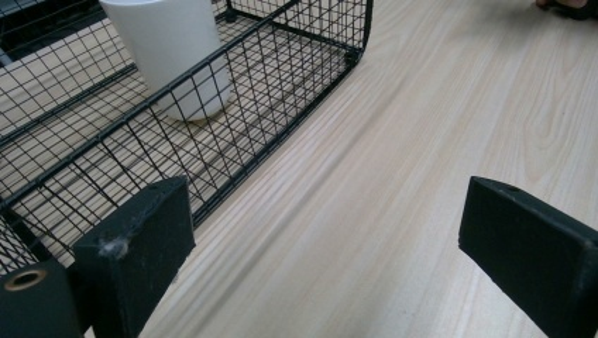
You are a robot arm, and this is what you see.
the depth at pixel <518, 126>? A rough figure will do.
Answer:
approximately 26 centimeters
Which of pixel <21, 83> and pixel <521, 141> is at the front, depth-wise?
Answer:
pixel <521, 141>
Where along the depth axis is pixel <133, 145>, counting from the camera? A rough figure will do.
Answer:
approximately 26 centimeters
